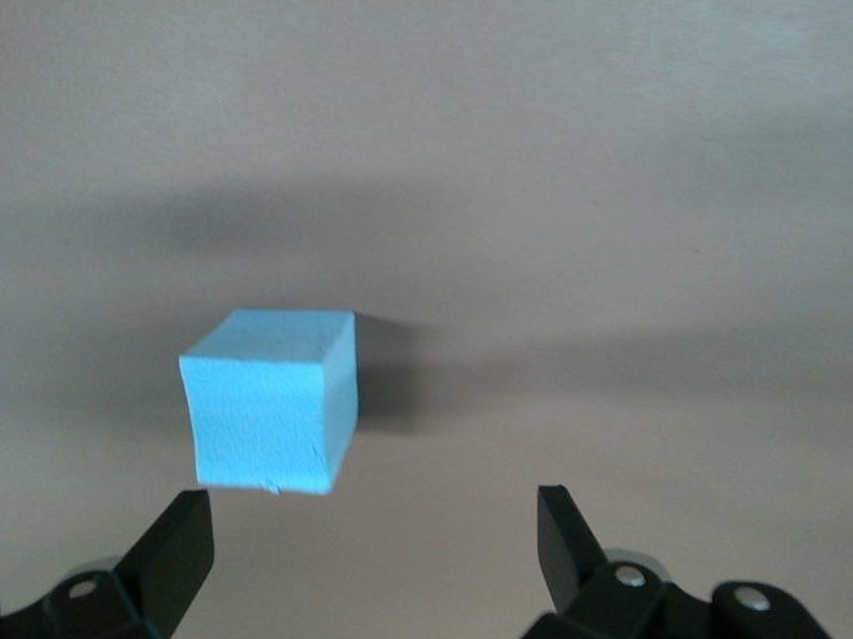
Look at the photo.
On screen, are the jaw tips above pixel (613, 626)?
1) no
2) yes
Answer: 2)
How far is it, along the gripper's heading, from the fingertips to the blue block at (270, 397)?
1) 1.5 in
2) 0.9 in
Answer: 1)
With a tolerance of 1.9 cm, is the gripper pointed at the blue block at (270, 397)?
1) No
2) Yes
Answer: 1)
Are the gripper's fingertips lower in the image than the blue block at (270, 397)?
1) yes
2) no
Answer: 1)
